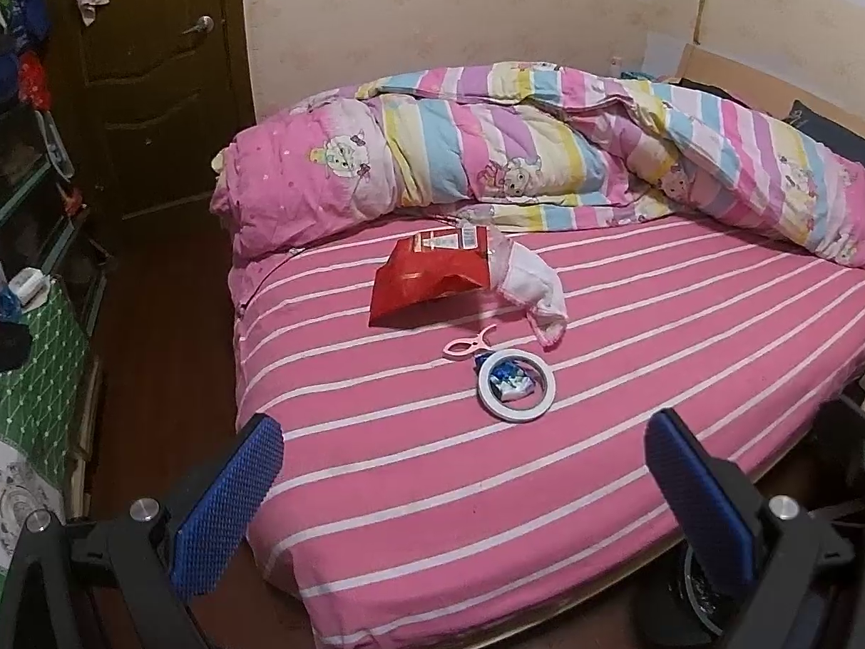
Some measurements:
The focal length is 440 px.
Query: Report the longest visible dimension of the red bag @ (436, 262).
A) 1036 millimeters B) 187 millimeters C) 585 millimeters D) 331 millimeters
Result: B
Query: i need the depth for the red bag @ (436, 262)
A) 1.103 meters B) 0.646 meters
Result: B
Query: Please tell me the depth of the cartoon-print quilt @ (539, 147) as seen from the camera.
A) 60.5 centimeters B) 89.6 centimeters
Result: B
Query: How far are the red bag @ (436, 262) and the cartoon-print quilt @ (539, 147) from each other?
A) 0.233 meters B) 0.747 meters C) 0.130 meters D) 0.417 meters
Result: D
